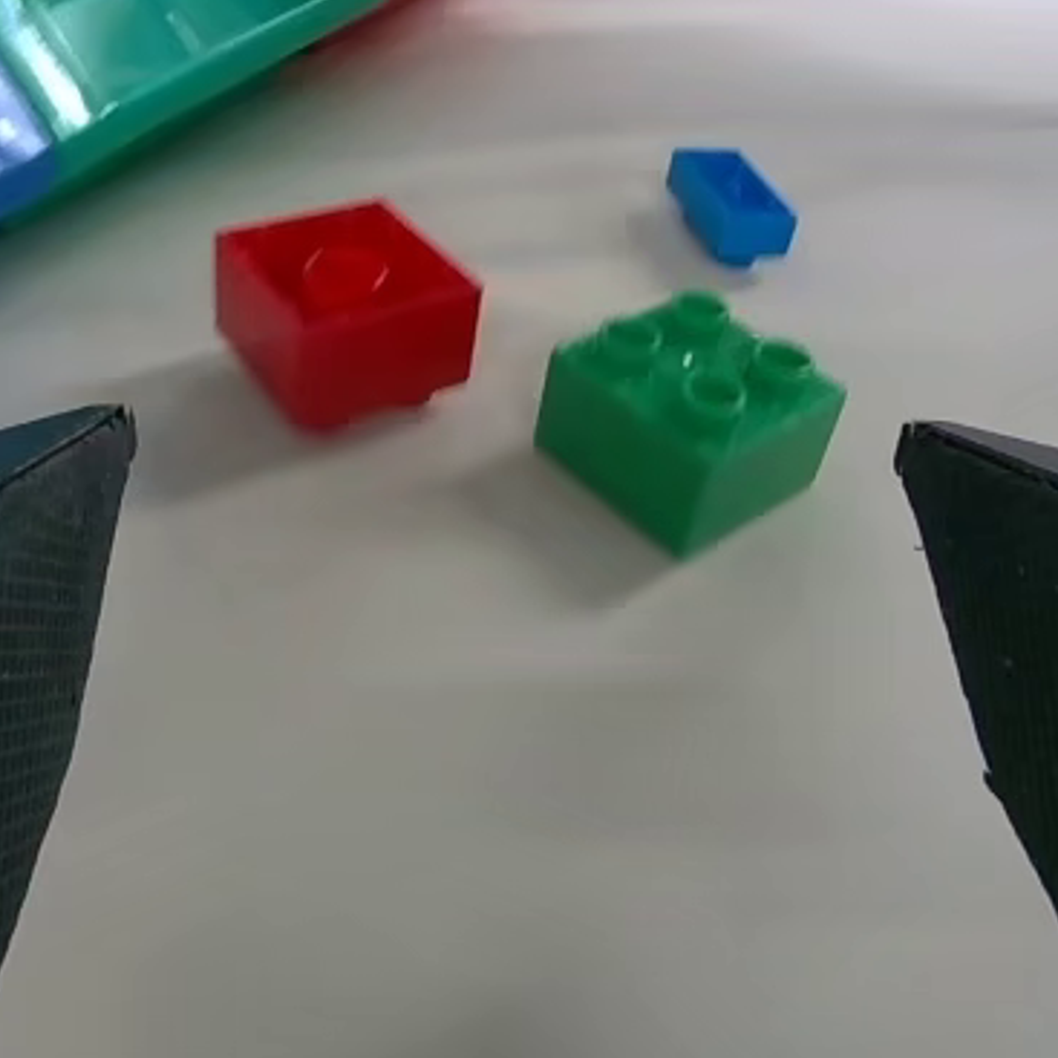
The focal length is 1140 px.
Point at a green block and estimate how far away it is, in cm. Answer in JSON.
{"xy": [693, 422], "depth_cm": 16.1}
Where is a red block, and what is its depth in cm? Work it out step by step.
Position in the image: (347, 312)
Opposite edges: (229, 340), (481, 289)
Size in pixels = √((481 − 229)² + (340 − 289)²) = 257 px
True size ≈ 4.3 cm
Distance = focal length × true size ÷ size in pixels = 1140 × 4.3 ÷ 257 = 19.1 cm
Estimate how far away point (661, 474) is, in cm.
16.5
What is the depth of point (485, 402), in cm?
19.4
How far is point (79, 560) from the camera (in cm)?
8.8
